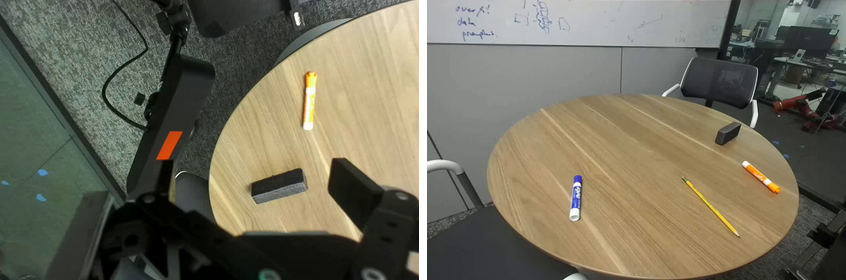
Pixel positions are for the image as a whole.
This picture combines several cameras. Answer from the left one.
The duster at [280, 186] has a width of 0.055 m.
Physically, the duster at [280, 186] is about 0.135 m in length.
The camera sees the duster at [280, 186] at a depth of 0.667 m.
